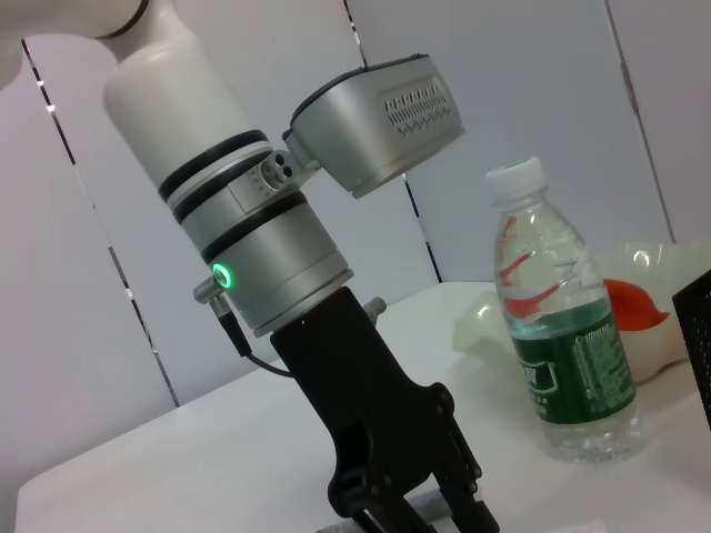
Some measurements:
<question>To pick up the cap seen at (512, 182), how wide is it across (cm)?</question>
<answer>1.8cm</answer>
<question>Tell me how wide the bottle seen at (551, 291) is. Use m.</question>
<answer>0.058m</answer>
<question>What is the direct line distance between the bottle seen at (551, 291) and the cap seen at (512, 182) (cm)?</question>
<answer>6.4cm</answer>
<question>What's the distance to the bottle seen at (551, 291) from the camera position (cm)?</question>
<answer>37.1cm</answer>
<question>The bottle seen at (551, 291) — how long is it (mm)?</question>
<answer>178mm</answer>
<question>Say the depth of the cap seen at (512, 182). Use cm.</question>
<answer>36.9cm</answer>
